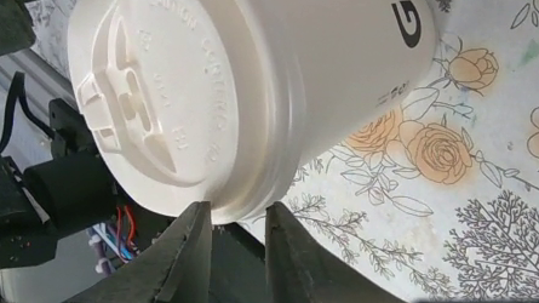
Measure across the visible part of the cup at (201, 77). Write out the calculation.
True size ≈ 11.4 cm
Endpoints: (68, 52), (384, 112)
Size in pixels = √((384 - 68)² + (112 - 52)²) = 322 px
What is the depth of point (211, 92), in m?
0.138
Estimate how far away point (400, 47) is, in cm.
18.8
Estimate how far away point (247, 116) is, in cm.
13.2
